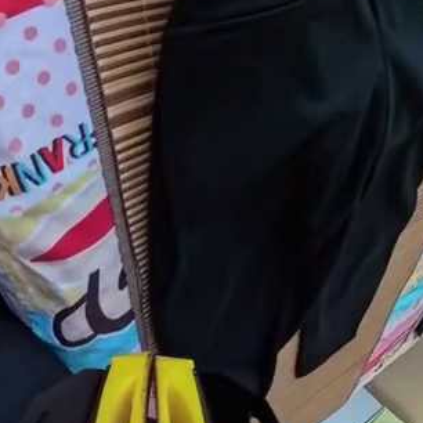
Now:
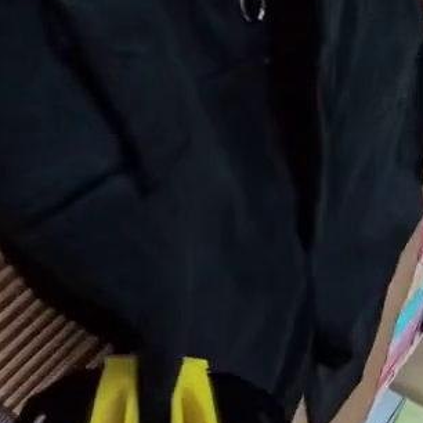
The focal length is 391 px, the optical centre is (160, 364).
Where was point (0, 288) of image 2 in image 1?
out of view
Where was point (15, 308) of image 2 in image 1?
[139, 5]
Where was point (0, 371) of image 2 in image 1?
[110, 43]
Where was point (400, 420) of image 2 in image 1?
out of view
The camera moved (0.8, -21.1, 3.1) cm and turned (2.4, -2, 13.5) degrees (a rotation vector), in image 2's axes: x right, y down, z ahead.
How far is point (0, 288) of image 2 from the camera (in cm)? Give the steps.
Match in image 1: out of view, so can't triangulate
Estimated depth ≈ 17.9 cm
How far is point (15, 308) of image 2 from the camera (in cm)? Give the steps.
Match in image 1: (139, 5)
Lens distortion: too large to triangulate
Estimated depth ≈ 19.2 cm
